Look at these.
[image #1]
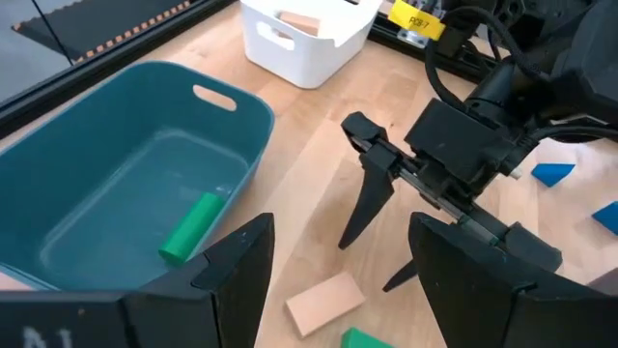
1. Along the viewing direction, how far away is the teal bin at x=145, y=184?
29.5 cm
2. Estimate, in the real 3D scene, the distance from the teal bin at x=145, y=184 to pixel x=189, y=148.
5.7 cm
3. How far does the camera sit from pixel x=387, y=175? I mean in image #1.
24.3 cm
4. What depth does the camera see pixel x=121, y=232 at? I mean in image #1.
26.5 cm
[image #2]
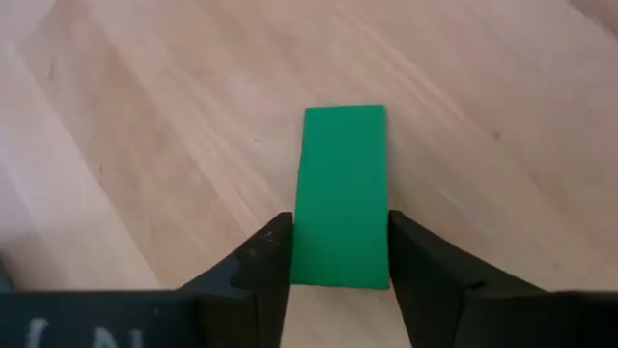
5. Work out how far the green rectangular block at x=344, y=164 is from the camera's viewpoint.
10.3 cm
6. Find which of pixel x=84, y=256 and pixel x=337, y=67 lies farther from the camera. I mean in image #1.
pixel x=337, y=67
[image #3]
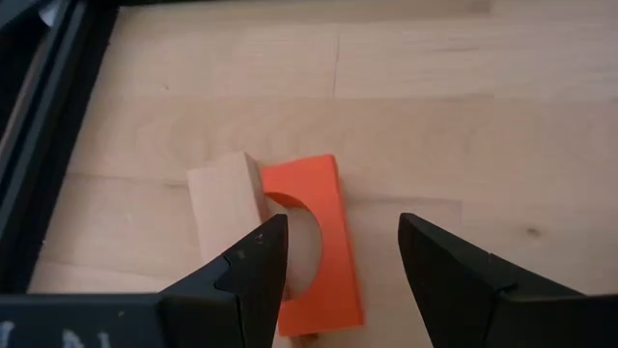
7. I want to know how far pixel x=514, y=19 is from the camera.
14.6 cm
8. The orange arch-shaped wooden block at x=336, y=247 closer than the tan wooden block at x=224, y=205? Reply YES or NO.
YES
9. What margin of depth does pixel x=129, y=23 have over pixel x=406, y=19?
3.2 cm
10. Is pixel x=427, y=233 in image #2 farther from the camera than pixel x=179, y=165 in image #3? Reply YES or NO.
NO
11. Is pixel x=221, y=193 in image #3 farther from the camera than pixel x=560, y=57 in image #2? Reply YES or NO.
YES
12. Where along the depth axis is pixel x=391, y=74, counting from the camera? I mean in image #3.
14.9 cm
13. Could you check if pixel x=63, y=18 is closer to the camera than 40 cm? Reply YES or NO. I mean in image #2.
YES
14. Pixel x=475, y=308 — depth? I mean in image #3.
6.3 cm
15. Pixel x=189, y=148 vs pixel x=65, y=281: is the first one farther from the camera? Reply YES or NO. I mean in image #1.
YES
